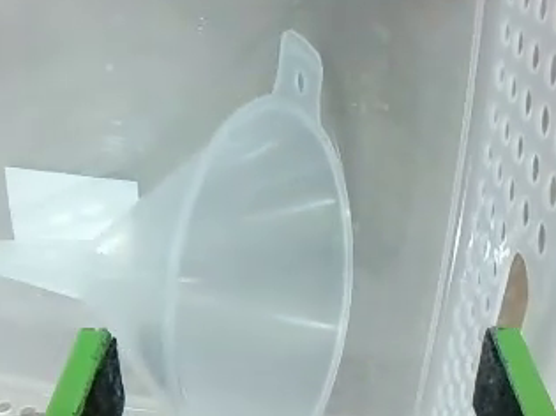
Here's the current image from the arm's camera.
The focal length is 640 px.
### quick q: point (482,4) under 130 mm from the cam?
No

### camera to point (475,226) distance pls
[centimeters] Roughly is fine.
Point (475,226) sits about 19 cm away.

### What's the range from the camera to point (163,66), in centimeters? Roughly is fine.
Around 19 cm.

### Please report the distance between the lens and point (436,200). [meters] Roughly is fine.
That's 0.20 m.

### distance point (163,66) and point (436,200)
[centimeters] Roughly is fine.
About 10 cm, straight-line.

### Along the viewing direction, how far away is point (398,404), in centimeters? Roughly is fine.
Looks like 25 cm.

